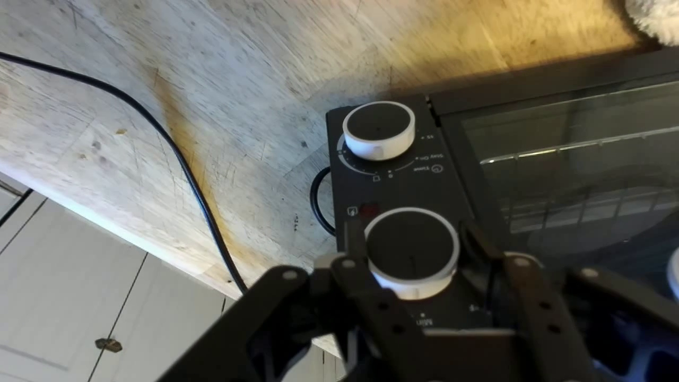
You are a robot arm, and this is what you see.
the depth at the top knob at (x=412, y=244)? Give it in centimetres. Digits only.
16.1
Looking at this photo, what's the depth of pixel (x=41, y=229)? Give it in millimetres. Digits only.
1222
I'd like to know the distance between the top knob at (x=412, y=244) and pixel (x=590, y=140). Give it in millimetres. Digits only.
144
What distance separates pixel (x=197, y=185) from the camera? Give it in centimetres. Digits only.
33.7
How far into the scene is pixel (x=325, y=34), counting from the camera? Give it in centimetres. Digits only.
26.3
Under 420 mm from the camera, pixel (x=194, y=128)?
Yep
